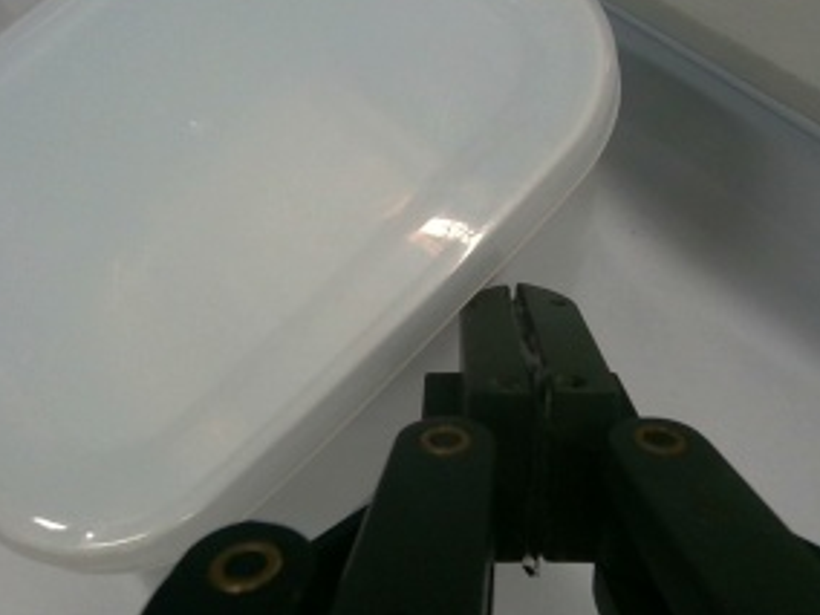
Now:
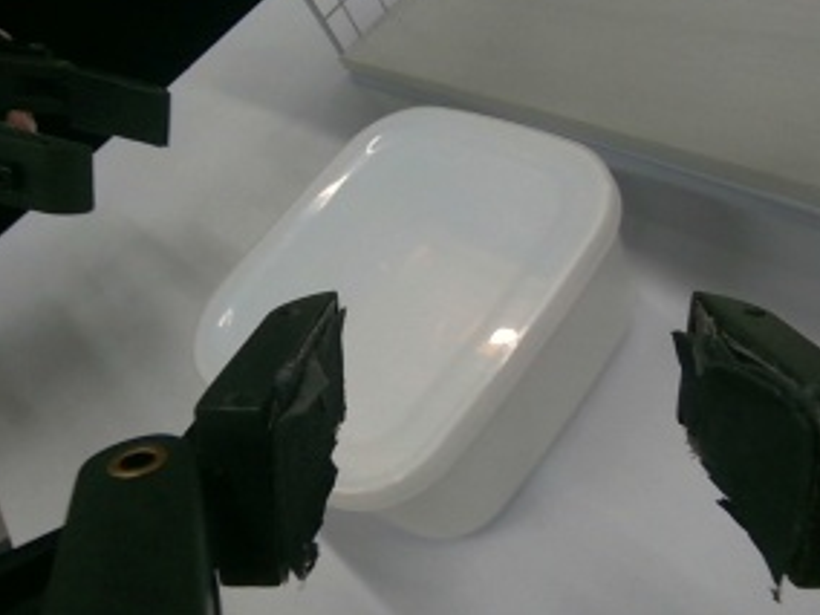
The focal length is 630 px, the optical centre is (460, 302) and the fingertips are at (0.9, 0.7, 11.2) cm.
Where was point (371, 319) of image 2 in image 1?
[149, 212]
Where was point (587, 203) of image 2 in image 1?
[569, 88]
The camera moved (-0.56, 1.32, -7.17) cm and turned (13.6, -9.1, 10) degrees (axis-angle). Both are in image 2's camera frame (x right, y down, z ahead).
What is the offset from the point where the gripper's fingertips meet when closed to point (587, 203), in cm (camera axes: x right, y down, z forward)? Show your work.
In image 1: (569, 88)
Lens distortion: small
Without the rotation = (569, 88) rotated by (-13.6, 9.1, -10) degrees = (641, 216)
Disparity in x = 641 − 587 = 54 px
Pixels from centre = 641 − 460 = 181 px
Depth = (focal length × move right − pixels from centre × move ahead) / disparity = (630 × (-0.56) − 181 × (-7.17)) / 54 = (-352.8 − (-1297.77)) / 54 = 944.97 / 54 = 17.5 cm
Right of the camera = (x − centre x) × depth / focal length = (587 − 460) × 17.5 / 630 = 3.5 cm
Down from the camera = (y − centre y) × depth / focal length = (203 − 302) × 17.5 / 630 = -2.8 cm
From the fingertips = (right, down, depth) − fingertips = (3.5, -2.8, 17.5) − (0.9, 0.7, 11.2) = (2.6, -3.5, 6.3) cm
Between the fingers? no
